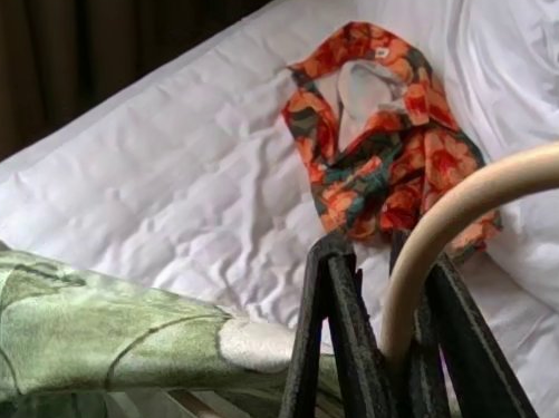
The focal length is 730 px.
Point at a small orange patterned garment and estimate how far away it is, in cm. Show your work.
Position in the image: (377, 144)
Opposite edges: (307, 169), (442, 90)
Span in pixels = sqrt((442 - 307)^2 + (169 - 90)^2) = 156 px
Real span: about 22.3 cm
Depth = focal length * real span / span in pixels = 730 * 22.3 / 156 = 104.4 cm
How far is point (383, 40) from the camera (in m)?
1.103
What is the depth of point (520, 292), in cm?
100.3
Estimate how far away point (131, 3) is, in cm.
174.3
